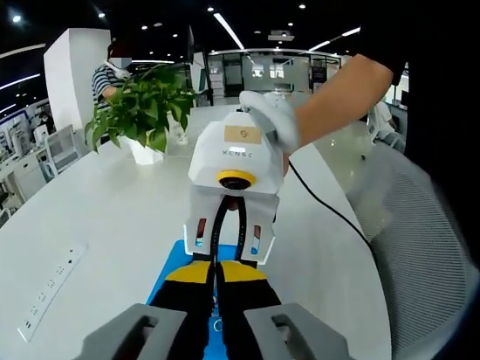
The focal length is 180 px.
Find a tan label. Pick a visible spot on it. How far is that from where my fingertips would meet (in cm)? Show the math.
Where the fingertips would meet: pixel (218, 264), depth ≈ 11.6 cm
Tan label: pixel (243, 134), depth ≈ 12.0 cm
Forward = object depth - fingertip depth = 12.0 - 11.6 = 0.4 cm
Right of the fingertips ≈ 1.6 cm
Down from the fingertips ≈ -8.8 cm
Total distance = √(forward² + right² + down²) = √(0.4² + 1.6² + (-8.8)²) = 9.0 cm
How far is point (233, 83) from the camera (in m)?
5.70
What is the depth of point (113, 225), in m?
0.38
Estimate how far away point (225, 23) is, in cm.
336.7
